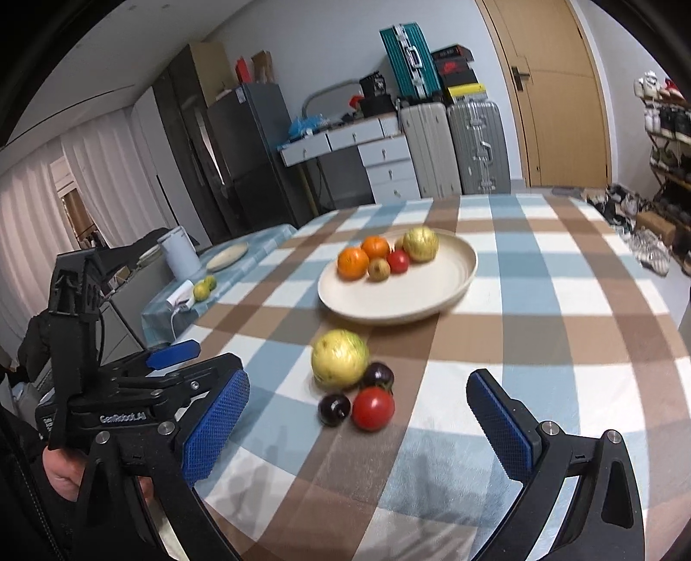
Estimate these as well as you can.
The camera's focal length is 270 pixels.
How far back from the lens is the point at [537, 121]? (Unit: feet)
4.7 ft
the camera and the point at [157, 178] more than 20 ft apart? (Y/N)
N
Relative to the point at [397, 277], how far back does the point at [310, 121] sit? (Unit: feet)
5.2 ft
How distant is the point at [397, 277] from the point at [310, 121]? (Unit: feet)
7.3 ft
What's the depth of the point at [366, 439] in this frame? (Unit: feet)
0.6 ft
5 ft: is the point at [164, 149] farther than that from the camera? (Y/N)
Y
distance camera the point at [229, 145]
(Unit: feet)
6.3 ft
